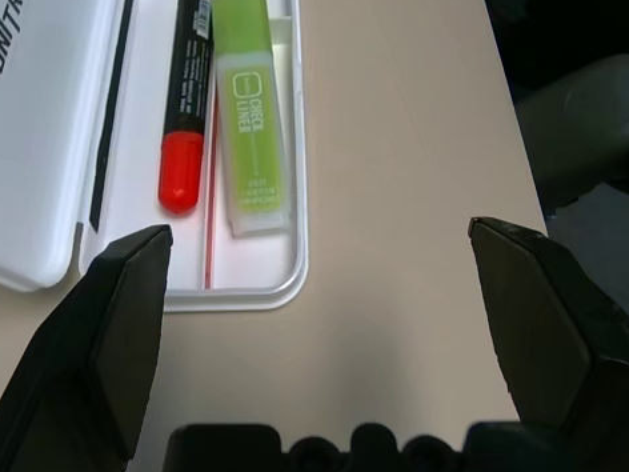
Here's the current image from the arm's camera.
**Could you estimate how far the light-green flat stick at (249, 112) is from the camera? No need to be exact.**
9 inches

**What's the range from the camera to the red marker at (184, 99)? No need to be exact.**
9 inches

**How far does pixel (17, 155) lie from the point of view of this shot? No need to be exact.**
7 inches

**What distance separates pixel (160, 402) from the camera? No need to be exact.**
7 inches

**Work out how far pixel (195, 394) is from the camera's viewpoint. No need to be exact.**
7 inches

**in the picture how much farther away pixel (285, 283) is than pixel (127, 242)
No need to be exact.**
4 inches

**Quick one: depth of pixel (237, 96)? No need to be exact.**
9 inches

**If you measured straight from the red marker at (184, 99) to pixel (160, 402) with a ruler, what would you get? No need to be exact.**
5 inches

